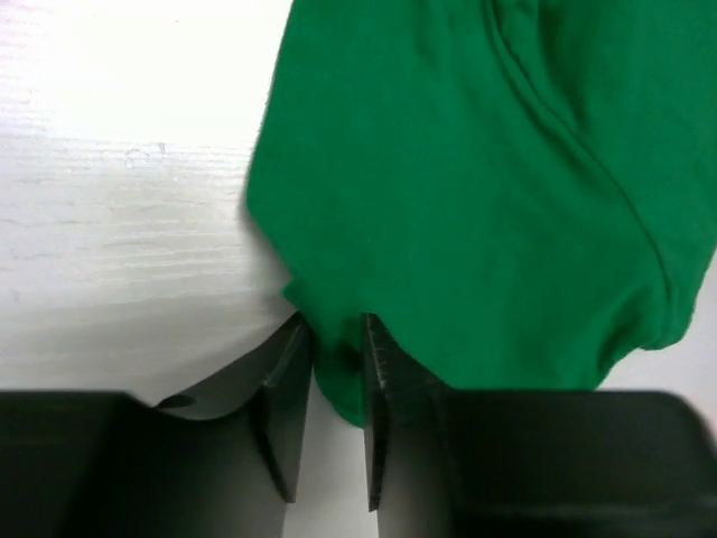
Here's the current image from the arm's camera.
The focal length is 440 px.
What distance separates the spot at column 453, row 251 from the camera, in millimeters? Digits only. 173
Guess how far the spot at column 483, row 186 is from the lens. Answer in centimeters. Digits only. 17.7
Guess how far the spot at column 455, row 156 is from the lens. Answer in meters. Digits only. 0.170
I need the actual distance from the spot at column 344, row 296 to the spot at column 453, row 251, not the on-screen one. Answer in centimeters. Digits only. 4.9
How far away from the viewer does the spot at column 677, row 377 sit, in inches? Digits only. 9.4
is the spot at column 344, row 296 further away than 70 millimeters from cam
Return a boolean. true
